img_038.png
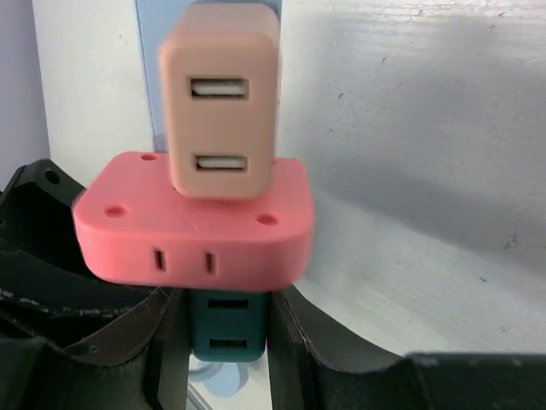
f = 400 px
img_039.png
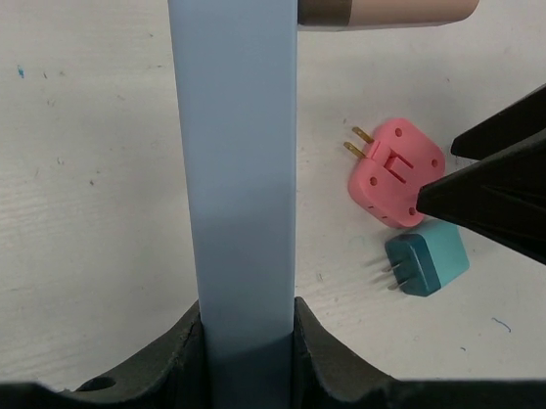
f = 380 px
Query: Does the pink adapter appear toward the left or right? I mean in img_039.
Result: Right.
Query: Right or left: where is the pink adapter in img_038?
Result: Left.
